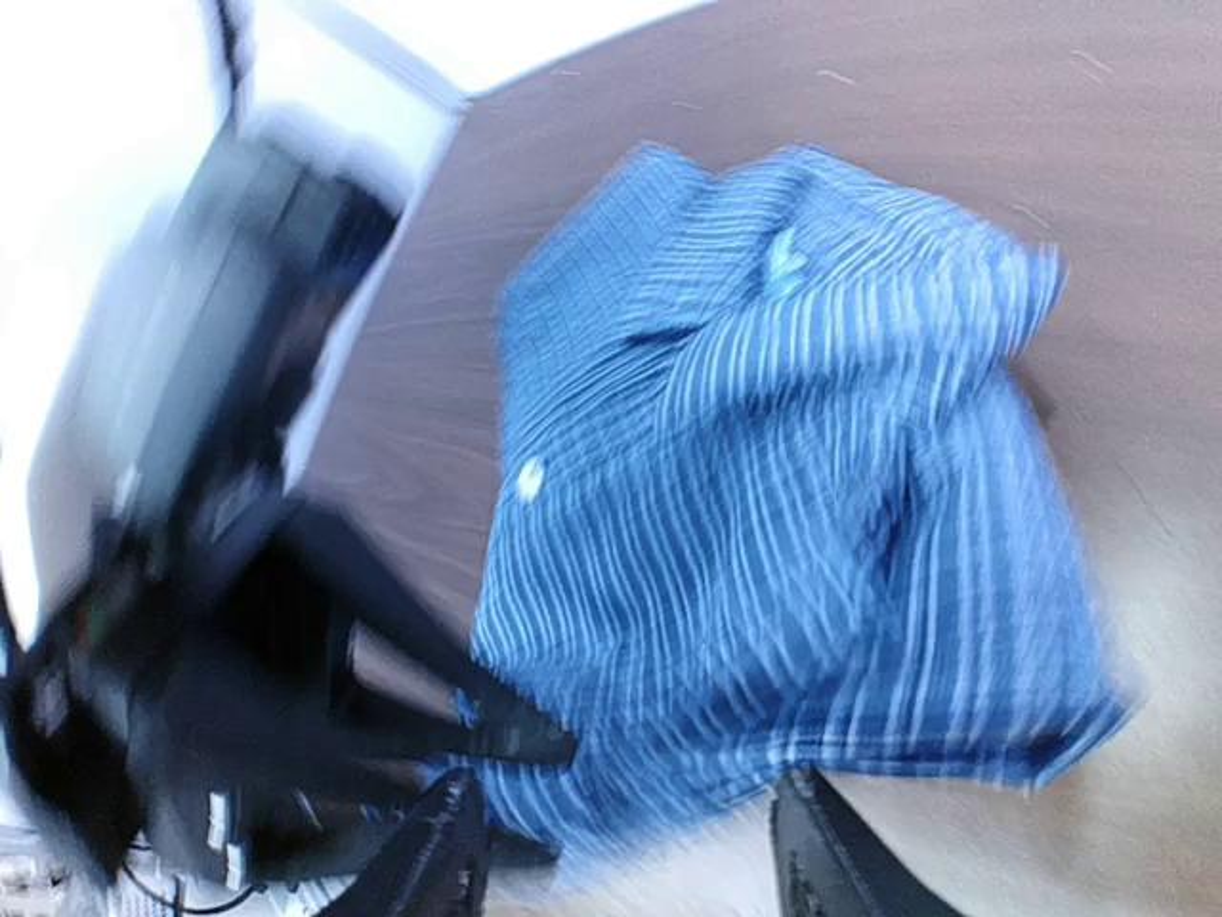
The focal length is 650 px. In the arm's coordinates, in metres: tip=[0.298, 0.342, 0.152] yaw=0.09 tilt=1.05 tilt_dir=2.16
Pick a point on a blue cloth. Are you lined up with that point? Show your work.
Blue cloth: at (825, 581)
Going straight down, the gripper lands at: (892, 754)
Offset right in the picture: about -0.015 m
Offset up in the picture: about 0.062 m
Picture right, in the arm's axes = (cos(yaw), sin(yaw)) = (cos(0.09), sin(0.09)) = (0.996, 0.090)
Picture up, in the arm's axes = (-sin(yaw), cos(yaw)) = (-0.090, 0.996)
Move = offset right * picture right + offset up * picture up = -0.015 * (0.996, 0.090) + 0.062 * (-0.090, 0.996) = (-0.021, 0.060) m
New position = tip + move = (0.298, 0.342) + (-0.021, 0.060) = (0.277, 0.402) m
Length of the move = sqrt((-0.021)^2 + 0.060^2) = 0.064 m
Lined up (within 0.02 m)? 0.064 >= 0.02, so no
